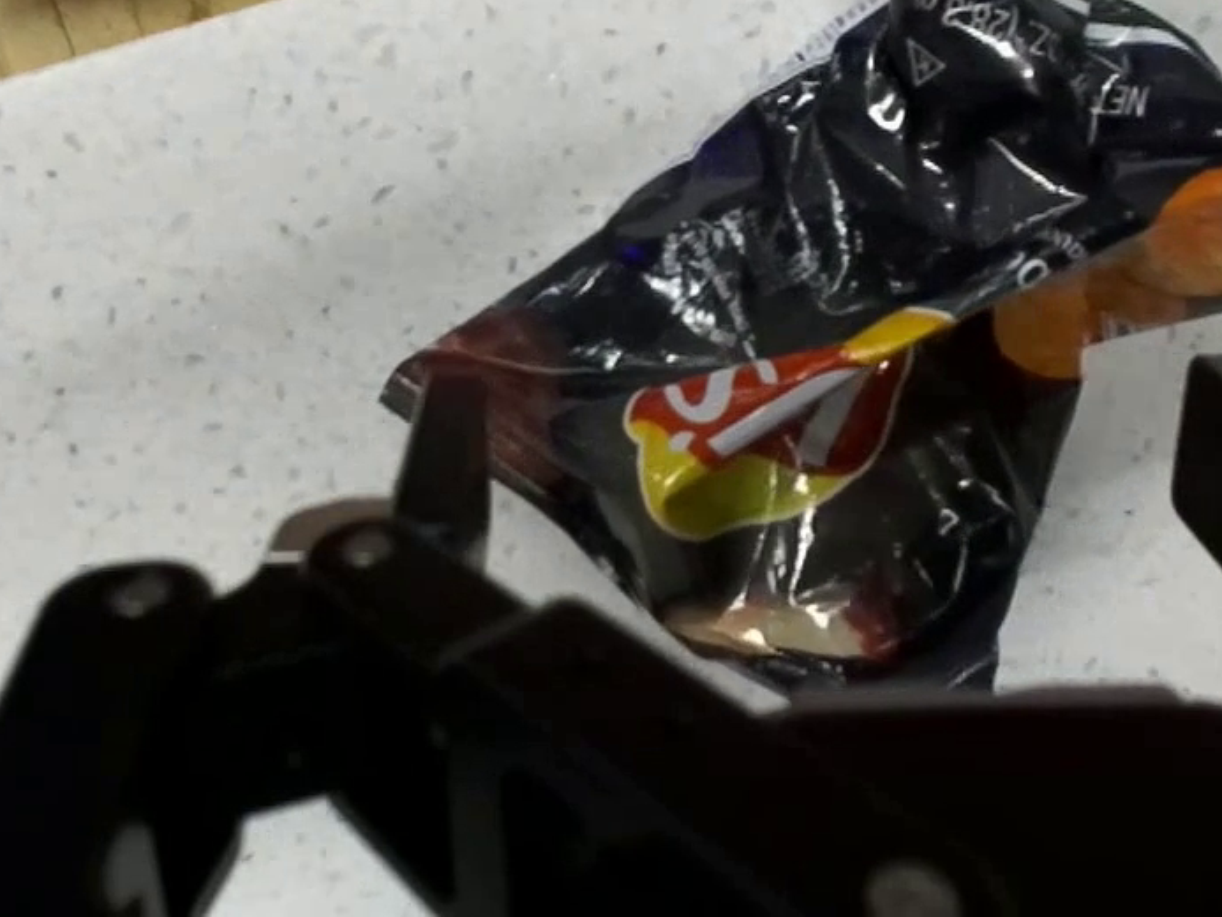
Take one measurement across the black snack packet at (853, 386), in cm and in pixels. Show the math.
Actual size ≈ 13.3 cm
Edge pixels: (630, 593), (1206, 60)
Apparent size = √((1206 − 630)² + (593 − 60)²) = 785 px
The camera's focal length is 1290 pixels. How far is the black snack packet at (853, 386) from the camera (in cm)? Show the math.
Distance from the camera = focal length × actual size / apparent size = 1290 × 13.3 / 785 = 21.9 cm
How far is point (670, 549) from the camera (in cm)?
21.5
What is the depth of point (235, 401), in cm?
25.2
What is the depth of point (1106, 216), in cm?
20.8
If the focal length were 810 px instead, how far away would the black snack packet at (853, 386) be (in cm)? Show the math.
Distance from the camera = focal length × actual size / apparent size = 810 × 13.3 / 785 = 13.7 cm
